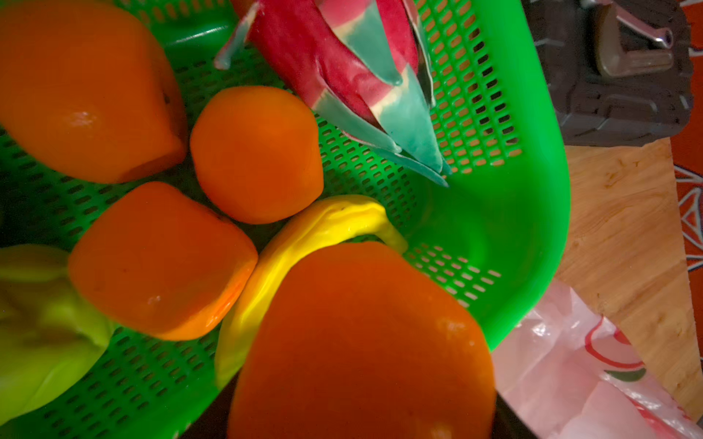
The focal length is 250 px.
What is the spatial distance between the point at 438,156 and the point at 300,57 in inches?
4.13

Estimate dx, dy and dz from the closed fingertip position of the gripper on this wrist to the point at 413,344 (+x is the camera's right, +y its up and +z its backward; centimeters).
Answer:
(1.4, 2.2, 3.6)

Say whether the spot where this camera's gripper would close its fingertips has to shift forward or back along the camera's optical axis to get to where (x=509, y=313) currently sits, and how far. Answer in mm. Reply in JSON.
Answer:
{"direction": "forward", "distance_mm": 41}

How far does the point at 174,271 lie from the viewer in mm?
105

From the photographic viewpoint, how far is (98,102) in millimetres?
99

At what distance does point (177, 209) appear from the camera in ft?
0.36

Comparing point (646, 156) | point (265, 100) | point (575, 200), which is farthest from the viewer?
point (646, 156)

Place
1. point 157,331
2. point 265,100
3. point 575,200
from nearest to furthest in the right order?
1. point 157,331
2. point 265,100
3. point 575,200

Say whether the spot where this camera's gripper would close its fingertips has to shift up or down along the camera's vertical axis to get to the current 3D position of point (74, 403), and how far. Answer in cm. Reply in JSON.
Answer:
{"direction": "down", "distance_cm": 5.4}

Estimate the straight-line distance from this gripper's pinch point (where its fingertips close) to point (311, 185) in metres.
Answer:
0.09

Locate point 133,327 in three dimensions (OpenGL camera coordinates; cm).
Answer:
(-9.3, -4.5, -10.2)

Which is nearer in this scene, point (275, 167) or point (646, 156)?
point (275, 167)

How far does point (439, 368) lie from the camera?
0.06 metres

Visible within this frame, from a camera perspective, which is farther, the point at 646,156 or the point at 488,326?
the point at 646,156

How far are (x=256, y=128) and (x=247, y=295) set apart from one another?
8.9 centimetres

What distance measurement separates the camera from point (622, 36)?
21.4 cm

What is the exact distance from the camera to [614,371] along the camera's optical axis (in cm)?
20.2

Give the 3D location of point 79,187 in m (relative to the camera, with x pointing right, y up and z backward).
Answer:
(-0.164, 0.013, -0.145)

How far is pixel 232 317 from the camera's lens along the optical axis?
5.73 inches

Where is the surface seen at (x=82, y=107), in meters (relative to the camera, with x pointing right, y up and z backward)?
(-0.108, 0.038, -0.097)

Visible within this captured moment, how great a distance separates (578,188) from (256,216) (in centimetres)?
37.5

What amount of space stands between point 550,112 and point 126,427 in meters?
0.31

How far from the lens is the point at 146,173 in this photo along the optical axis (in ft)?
0.41

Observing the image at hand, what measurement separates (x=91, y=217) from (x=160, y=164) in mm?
66

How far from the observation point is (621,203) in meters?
0.34

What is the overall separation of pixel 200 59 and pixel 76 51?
78 millimetres
